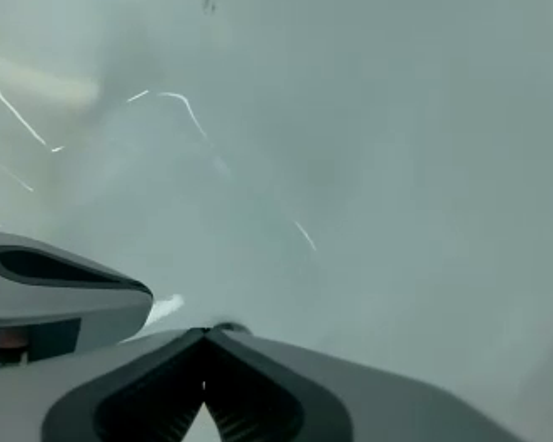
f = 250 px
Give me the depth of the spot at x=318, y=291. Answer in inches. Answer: 10.6 in.
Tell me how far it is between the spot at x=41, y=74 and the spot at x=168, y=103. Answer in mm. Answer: Looks like 424 mm.
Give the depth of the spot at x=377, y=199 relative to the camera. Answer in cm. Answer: About 22.7 cm from the camera.
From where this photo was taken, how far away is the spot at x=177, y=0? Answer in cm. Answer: The camera is 29.9 cm from the spot at x=177, y=0.
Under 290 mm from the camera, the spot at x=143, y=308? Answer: Yes.
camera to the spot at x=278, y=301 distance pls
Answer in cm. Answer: Maybe 28.2 cm.
